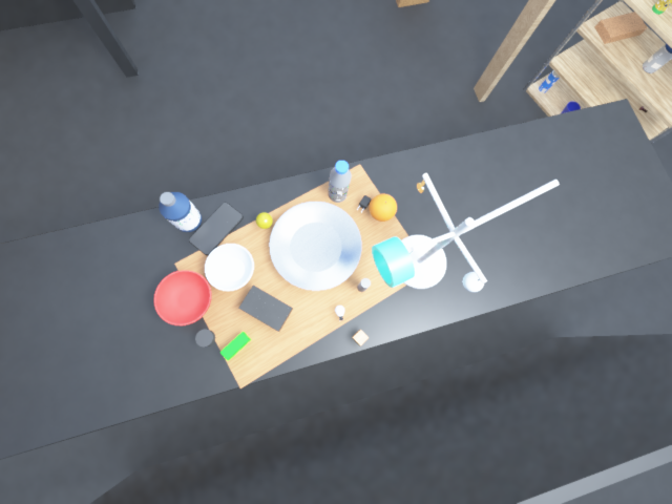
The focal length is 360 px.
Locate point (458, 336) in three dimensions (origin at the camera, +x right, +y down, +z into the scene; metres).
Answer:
(0.594, 0.411, 1.770)

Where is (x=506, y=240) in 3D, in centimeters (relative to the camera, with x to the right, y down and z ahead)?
(47.2, -3.0, 100.7)

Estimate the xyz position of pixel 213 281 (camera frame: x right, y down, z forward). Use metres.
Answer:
(-0.302, 0.074, 0.899)

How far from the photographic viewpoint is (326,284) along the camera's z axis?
3.035 feet

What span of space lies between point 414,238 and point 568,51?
176.2 cm

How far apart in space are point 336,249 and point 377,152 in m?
1.176

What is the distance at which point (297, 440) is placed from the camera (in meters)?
1.261

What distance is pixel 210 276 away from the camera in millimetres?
902

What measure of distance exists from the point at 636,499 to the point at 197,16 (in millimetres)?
3340

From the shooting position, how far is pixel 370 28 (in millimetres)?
2191

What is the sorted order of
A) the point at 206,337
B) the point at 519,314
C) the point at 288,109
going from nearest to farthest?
the point at 206,337 < the point at 519,314 < the point at 288,109

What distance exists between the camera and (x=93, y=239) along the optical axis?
936mm

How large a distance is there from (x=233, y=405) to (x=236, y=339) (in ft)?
3.033

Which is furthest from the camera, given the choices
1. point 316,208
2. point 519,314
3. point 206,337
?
point 519,314

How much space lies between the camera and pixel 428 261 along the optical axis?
962 millimetres

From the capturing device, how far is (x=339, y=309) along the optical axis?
0.908 meters

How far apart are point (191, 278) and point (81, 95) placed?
1722mm

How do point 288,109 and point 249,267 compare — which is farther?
point 288,109

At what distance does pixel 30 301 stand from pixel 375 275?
2.799 ft

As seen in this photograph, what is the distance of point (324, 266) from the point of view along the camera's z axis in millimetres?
952

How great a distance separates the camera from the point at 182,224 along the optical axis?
895 millimetres

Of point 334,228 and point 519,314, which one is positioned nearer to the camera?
point 334,228
